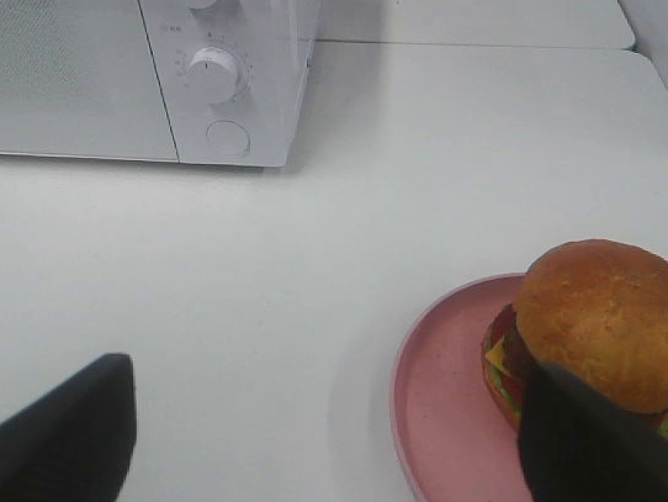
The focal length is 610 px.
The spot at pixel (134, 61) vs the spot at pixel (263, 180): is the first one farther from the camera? No
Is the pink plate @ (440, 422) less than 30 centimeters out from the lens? No
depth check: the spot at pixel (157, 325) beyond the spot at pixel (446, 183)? No
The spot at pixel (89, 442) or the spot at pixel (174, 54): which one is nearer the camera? The spot at pixel (89, 442)
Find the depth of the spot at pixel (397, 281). 45.5 centimeters
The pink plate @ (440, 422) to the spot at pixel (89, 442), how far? 30.9 centimeters
